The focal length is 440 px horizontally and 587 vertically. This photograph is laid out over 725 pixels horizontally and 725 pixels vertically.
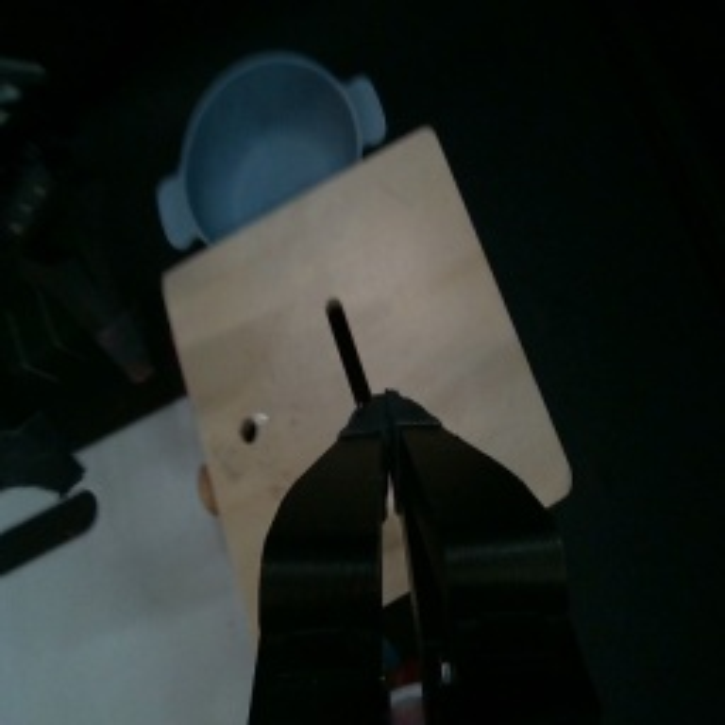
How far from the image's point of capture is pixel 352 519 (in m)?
0.079

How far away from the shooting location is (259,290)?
0.233 meters

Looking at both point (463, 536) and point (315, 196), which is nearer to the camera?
point (463, 536)

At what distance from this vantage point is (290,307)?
229 millimetres

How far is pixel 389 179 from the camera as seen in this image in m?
0.242

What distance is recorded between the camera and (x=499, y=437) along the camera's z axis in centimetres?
21.4

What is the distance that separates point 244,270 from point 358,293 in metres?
0.062

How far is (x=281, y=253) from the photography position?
236 millimetres

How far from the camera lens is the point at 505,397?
8.53 inches

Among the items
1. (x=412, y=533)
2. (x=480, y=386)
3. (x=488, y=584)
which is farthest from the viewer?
(x=480, y=386)

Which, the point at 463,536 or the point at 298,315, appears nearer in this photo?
the point at 463,536

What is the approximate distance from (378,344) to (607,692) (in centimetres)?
22.9

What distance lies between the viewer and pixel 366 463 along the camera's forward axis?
0.097 metres

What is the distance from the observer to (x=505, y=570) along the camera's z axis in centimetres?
7.1

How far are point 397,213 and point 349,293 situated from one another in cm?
4.2

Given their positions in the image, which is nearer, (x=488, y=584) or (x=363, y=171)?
(x=488, y=584)

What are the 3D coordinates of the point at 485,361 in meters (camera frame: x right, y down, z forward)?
(0.063, -0.001, 0.220)

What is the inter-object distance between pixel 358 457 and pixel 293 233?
6.27 inches

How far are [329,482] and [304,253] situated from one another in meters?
0.160

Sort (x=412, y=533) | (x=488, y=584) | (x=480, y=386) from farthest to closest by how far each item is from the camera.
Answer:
(x=480, y=386), (x=412, y=533), (x=488, y=584)

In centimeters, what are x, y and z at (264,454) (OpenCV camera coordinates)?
(-4.6, 3.3, 21.6)

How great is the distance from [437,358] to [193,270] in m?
0.136

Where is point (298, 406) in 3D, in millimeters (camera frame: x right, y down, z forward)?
(-30, 16, 219)
